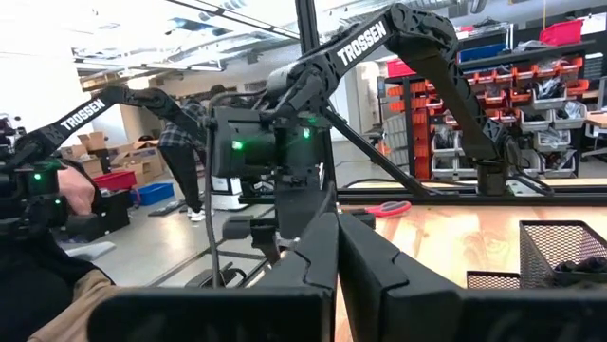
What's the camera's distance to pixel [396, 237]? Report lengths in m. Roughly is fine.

roughly 0.55 metres

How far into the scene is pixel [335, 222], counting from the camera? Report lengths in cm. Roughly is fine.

roughly 9 centimetres

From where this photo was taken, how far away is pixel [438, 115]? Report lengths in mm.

roughly 2333 millimetres

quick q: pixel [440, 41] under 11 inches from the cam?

no

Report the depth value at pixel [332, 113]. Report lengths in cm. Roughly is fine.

roughly 71 centimetres

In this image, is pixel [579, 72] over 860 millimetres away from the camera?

yes

